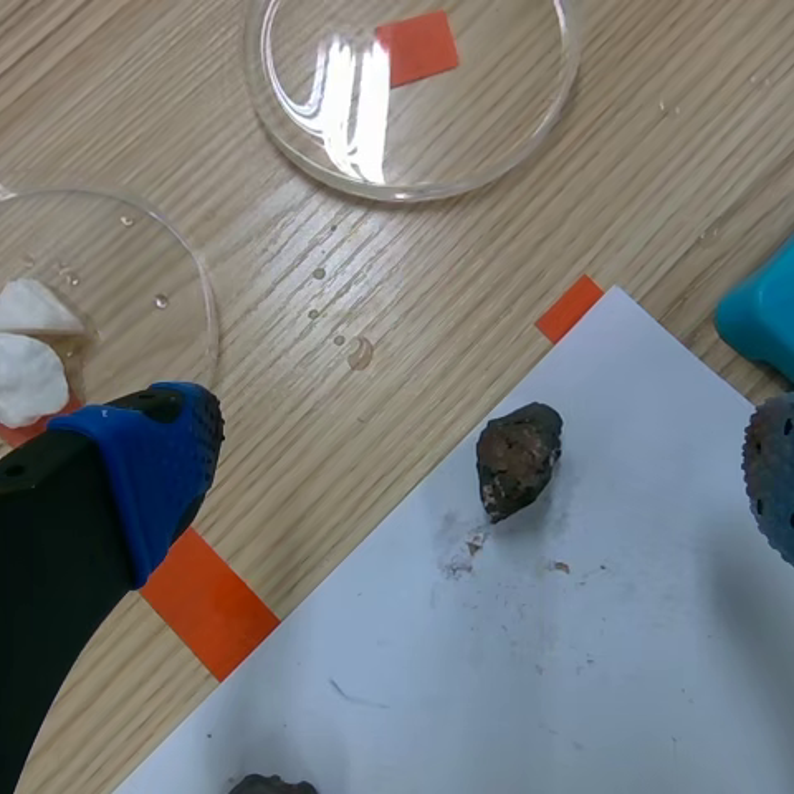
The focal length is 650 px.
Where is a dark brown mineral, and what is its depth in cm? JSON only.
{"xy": [516, 460], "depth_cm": 14.0}
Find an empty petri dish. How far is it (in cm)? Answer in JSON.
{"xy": [404, 81], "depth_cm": 17.9}
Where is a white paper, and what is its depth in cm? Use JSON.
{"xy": [569, 662], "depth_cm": 15.1}
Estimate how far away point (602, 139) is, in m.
0.176
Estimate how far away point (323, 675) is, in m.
0.152
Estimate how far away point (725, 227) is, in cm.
17.0
